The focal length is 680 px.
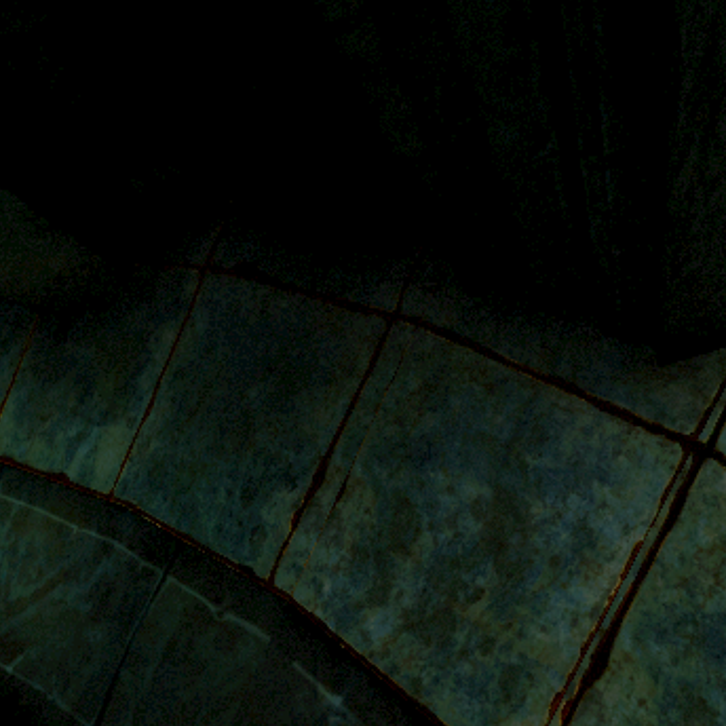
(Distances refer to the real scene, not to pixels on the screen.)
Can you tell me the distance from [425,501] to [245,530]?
23.3 inches

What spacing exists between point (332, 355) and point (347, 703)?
3.25 feet

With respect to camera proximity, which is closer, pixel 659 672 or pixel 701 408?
pixel 659 672

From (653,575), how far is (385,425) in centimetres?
79

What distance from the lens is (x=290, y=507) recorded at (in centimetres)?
225

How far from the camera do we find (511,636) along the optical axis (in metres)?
1.96

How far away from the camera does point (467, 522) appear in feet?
6.79

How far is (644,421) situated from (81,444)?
1942mm

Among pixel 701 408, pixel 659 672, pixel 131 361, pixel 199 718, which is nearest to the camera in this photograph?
pixel 659 672

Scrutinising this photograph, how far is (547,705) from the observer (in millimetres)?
1890

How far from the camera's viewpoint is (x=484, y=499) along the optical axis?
2.08m

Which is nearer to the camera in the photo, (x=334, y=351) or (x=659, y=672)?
(x=659, y=672)

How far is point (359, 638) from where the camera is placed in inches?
81.4

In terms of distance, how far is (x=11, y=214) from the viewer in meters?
2.22

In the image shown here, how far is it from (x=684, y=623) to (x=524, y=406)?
62 centimetres

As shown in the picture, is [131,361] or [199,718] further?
[131,361]

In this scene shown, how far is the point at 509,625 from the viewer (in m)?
1.97

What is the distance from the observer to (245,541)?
226 cm

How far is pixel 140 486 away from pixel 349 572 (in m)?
0.83

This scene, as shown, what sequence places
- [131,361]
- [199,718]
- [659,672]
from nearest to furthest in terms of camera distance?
[659,672]
[199,718]
[131,361]

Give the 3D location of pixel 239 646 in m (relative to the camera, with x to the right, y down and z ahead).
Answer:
(-0.39, 0.82, 2.16)

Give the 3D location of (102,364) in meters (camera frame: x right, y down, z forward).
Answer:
(-1.08, 0.00, 2.68)

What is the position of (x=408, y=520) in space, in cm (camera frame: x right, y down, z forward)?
(11, 44, 212)
